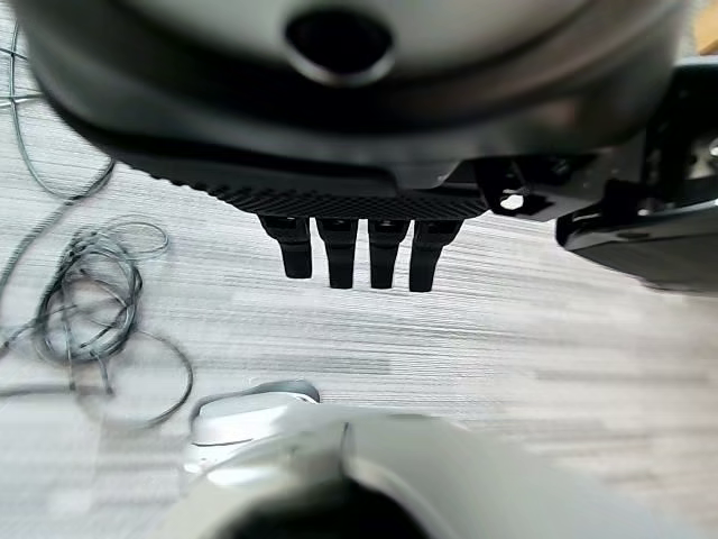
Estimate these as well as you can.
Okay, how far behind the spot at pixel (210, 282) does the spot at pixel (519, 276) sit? Looks like 0.175 m.
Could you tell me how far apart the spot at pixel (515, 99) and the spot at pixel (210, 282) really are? I get 0.631 m.
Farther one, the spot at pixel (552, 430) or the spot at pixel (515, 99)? The spot at pixel (552, 430), it's more distant.
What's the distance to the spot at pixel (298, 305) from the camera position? Estimated at 0.637 m.
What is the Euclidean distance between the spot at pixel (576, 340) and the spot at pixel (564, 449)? I'd say 0.248 m.
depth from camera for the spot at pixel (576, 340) Somewhere near 0.795 m.
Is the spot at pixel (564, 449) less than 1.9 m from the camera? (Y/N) Y
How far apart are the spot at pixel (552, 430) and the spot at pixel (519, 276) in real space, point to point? My estimate is 0.354 m.
